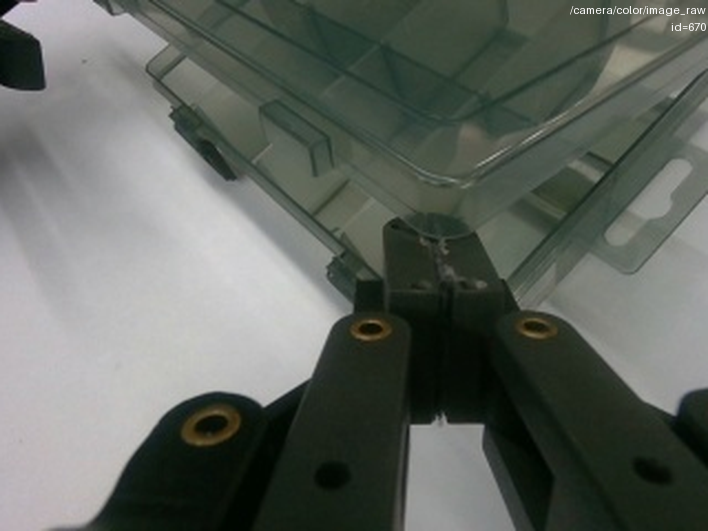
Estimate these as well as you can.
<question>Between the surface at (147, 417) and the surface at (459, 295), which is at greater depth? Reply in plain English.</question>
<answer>Between the surface at (147, 417) and the surface at (459, 295), the one lying at greater depth is the surface at (147, 417).</answer>
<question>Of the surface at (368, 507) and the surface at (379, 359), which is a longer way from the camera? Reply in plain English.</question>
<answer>Between the surface at (368, 507) and the surface at (379, 359), the more distant from the lens is the surface at (379, 359).</answer>
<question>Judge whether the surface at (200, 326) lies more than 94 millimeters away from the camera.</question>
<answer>Yes.</answer>
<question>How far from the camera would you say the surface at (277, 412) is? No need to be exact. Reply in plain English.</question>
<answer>Along the camera's viewing axis, the surface at (277, 412) is 68 millimeters out.</answer>
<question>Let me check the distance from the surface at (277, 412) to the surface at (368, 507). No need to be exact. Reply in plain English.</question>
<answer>Between the surface at (277, 412) and the surface at (368, 507), the distance is 25 millimeters.</answer>
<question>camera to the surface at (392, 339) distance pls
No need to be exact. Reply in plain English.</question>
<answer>The distance between the camera and the surface at (392, 339) comes out to 75 millimeters.</answer>
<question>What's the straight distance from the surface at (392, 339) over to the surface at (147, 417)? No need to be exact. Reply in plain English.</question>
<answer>The segment joining the surface at (392, 339) and the surface at (147, 417) has a length of 151 millimeters.</answer>
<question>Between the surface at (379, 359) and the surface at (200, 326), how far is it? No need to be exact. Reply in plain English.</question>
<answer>The surface at (379, 359) lies at a distance from the surface at (200, 326) of about 147 millimeters.</answer>
